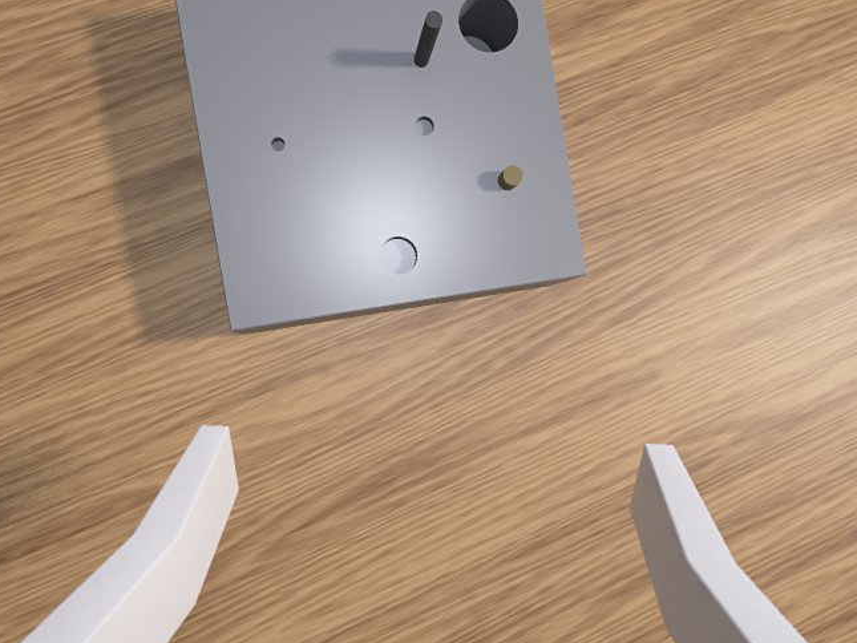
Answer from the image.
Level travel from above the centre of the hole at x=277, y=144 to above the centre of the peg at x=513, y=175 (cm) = 8.4
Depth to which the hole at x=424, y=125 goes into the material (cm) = 0.4
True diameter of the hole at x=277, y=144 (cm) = 0.5
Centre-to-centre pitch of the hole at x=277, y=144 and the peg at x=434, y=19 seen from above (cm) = 6.1
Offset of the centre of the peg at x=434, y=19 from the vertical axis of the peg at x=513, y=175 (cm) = 5.4
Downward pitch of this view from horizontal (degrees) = 81
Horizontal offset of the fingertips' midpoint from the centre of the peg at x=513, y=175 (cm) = 9.7
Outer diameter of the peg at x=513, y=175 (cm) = 0.7
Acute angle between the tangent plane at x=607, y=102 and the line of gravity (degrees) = 90
